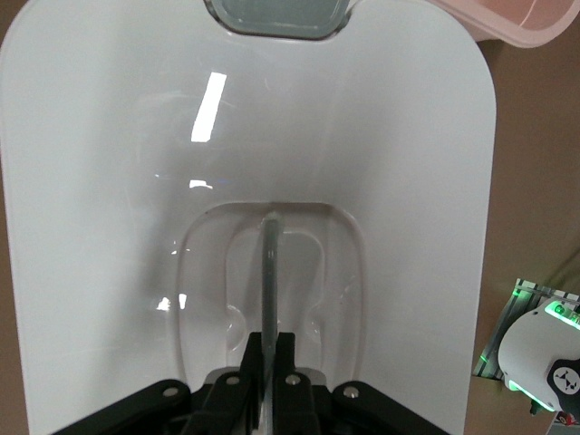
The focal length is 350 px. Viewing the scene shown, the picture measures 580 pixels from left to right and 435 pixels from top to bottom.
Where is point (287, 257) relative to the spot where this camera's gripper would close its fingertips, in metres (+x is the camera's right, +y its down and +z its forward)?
(0.008, -0.043, 0.025)

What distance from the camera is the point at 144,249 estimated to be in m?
0.178

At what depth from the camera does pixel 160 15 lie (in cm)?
15.0

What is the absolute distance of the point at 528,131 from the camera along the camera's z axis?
0.527 meters

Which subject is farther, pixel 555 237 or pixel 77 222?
pixel 555 237

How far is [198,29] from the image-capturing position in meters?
0.155

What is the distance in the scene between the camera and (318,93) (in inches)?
6.78

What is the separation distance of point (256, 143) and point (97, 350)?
0.430 feet

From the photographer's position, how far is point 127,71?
0.155 metres

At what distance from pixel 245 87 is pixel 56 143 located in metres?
0.087

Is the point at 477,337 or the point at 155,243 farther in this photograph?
the point at 477,337

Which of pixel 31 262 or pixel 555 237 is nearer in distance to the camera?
pixel 31 262

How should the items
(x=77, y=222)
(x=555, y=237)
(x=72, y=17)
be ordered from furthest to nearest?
(x=555, y=237) > (x=77, y=222) > (x=72, y=17)

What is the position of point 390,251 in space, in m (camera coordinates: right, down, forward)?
(0.054, 0.017, 0.194)

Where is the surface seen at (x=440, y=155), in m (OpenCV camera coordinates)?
(0.077, -0.034, 0.183)

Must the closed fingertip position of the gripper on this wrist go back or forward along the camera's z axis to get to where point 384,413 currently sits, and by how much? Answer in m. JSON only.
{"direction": "back", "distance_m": 0.065}

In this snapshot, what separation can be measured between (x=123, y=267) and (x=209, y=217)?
0.049 meters

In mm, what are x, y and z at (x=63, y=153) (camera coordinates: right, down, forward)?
(-102, -30, 155)

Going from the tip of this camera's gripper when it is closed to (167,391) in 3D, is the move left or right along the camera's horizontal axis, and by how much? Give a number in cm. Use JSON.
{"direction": "left", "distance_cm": 2.9}

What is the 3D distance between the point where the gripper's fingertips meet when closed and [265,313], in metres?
0.019

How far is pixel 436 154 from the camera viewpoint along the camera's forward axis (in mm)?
183

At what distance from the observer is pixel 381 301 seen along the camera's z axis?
19.7 cm

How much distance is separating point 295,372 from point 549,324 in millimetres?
646

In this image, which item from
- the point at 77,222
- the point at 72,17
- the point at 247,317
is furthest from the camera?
the point at 247,317

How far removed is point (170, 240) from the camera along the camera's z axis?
0.181 meters

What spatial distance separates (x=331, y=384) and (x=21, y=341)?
0.158m

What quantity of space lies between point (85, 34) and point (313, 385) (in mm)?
166
